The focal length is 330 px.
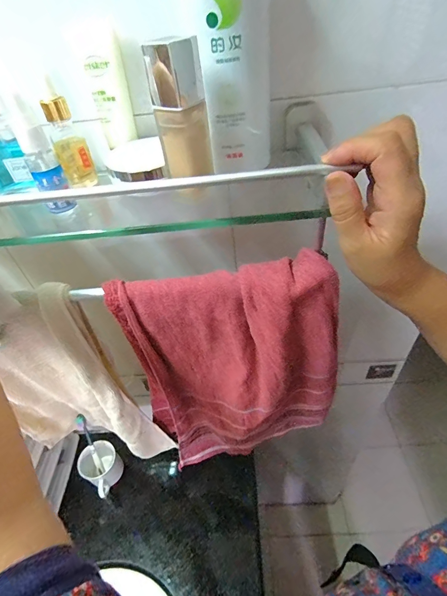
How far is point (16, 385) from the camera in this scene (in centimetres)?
47.7

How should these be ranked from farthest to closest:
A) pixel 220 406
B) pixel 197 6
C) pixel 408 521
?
pixel 408 521
pixel 220 406
pixel 197 6

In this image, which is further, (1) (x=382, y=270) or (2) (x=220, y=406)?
(2) (x=220, y=406)

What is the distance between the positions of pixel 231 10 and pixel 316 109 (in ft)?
0.455

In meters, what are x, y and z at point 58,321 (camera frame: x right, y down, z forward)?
(-0.166, 0.024, 0.330)

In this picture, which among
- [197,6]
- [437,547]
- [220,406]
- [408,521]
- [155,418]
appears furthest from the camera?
[408,521]

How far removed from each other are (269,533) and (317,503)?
0.220m

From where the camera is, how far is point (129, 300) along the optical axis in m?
0.321

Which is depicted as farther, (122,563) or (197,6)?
(122,563)

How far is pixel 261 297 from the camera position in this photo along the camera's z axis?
1.002ft

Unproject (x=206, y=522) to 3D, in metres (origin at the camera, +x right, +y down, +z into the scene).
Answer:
(-0.035, 0.458, 0.669)

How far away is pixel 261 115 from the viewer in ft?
0.921

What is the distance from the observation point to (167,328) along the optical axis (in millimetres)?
352

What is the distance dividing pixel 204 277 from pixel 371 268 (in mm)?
147

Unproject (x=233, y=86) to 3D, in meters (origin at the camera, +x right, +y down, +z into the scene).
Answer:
(0.008, -0.160, 0.248)

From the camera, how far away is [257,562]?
610 millimetres

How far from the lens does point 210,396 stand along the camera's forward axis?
44.7 centimetres

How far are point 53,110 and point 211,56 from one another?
0.457 feet

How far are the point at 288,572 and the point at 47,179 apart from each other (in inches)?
58.95

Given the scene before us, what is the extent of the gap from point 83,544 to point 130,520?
9.6 centimetres

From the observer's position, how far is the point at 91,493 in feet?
2.396

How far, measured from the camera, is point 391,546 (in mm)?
1234

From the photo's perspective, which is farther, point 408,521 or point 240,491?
point 408,521
